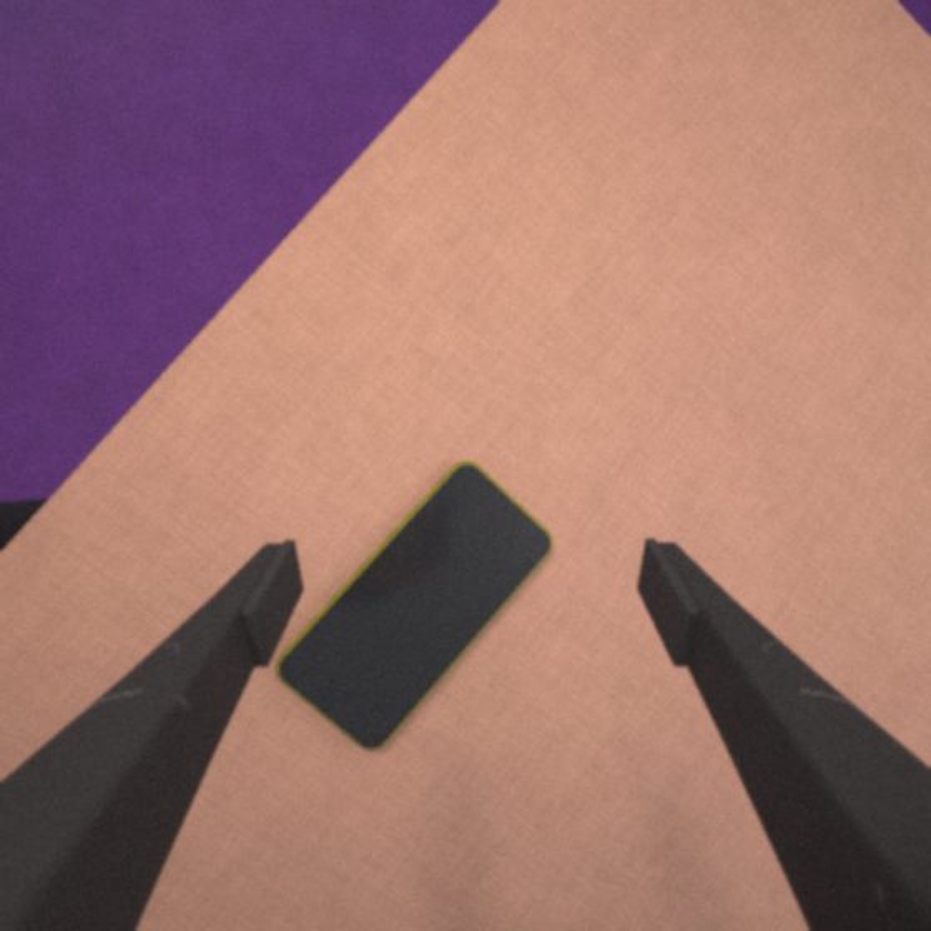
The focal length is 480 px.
You point straight at the phone after moving 2.7 centimetres to the left and 10.8 centimetres down.
Using the gripper's own axes, the move from the fingertips to the spot at (541, 14) is 3.9 centimetres to the right, 16.9 centimetres up and 26.8 centimetres forward.
To center on the spot at (501, 748), the arm must translate right.
